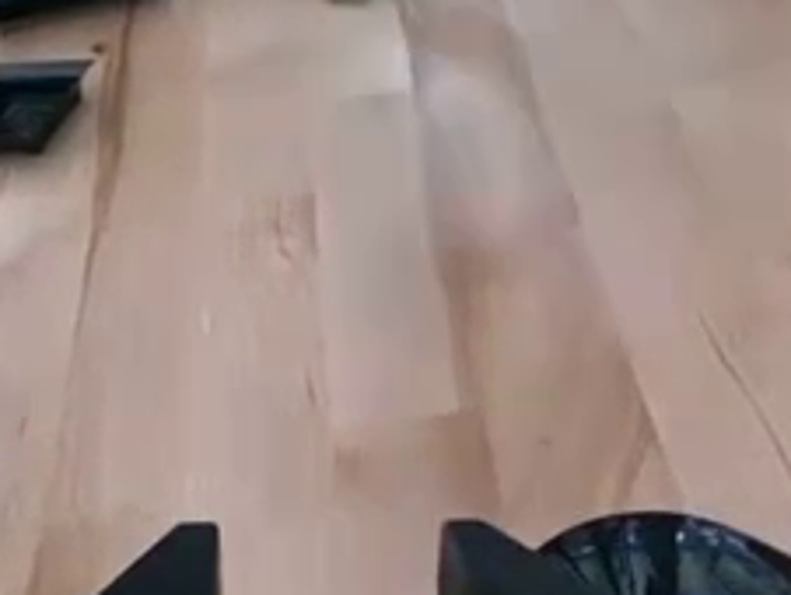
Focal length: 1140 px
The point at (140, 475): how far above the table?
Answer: roughly 0mm
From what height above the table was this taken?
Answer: roughly 256mm
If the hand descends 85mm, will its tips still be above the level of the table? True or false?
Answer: true
